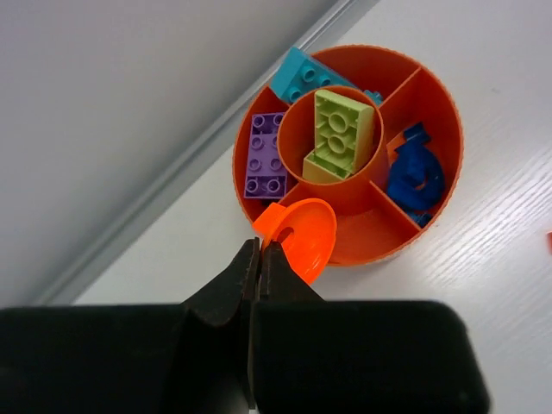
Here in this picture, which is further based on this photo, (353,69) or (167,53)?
(167,53)

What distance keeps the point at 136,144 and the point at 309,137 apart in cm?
21.3

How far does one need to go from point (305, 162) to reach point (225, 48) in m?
0.191

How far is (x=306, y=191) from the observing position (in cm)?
21.2

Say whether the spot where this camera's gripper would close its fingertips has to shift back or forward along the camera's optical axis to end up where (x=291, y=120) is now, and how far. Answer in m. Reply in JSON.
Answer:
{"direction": "forward", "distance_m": 0.062}

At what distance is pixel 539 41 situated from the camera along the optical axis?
27.5cm

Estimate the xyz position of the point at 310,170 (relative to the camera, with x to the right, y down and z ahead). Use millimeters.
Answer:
(21, -25, 225)

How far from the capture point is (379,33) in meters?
0.324

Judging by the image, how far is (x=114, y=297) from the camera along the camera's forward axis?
371 millimetres

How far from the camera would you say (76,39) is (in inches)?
9.80

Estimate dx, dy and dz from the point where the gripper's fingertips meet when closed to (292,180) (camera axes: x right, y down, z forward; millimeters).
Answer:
(16, -37, 84)

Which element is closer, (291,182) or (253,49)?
(291,182)

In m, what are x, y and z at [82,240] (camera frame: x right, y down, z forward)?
(-0.234, 0.039, 0.399)

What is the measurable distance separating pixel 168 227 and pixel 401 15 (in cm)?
31.5

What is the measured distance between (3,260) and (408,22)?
47.4 cm

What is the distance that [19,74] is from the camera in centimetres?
24.2

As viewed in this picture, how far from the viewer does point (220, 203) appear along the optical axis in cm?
34.7

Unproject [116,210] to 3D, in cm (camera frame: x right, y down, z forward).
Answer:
(-19.2, 0.4, 39.8)

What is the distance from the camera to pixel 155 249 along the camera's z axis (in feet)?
1.194

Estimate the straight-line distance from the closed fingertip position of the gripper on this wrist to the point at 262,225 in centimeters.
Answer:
1.1

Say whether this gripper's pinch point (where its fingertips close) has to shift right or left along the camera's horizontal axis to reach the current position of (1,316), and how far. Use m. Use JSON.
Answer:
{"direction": "left", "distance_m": 0.021}

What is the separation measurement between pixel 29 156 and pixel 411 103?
31.6 cm

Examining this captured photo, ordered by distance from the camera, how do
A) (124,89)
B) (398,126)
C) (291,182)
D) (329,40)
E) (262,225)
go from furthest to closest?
1. (329,40)
2. (124,89)
3. (398,126)
4. (291,182)
5. (262,225)

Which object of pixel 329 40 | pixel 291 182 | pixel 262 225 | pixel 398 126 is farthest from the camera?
pixel 329 40

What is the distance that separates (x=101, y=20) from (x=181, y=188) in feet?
0.577

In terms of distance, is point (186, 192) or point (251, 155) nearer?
point (251, 155)

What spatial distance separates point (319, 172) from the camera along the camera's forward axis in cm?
22.1
